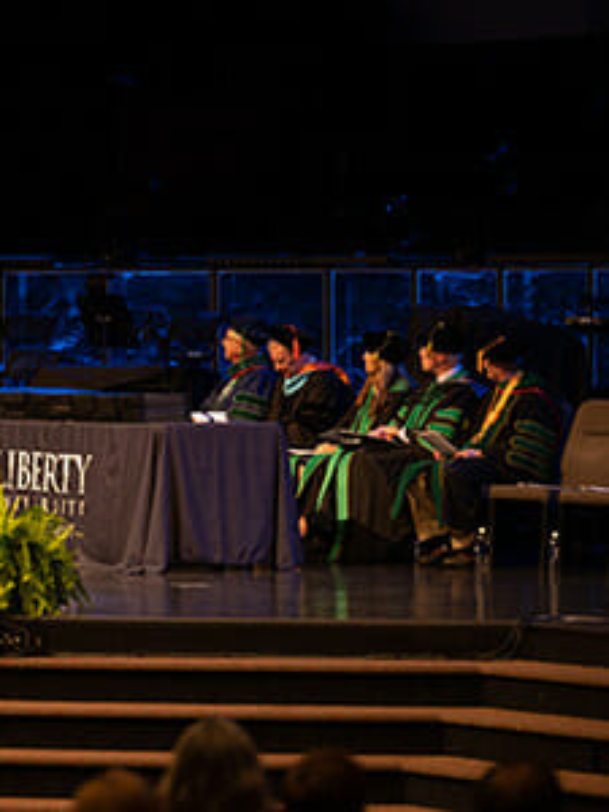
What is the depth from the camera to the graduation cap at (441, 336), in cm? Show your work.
Opposite edges: (423, 341), (464, 341)
Actual span parallel to the image plane ≈ 21.0 cm
Span in the image = 464 − 423 = 41 px
Focal length ≈ 3440 px
Distance from the camera = focal length × actual span / span in the image = 3440 × 21.0 / 41 = 1762.0 cm
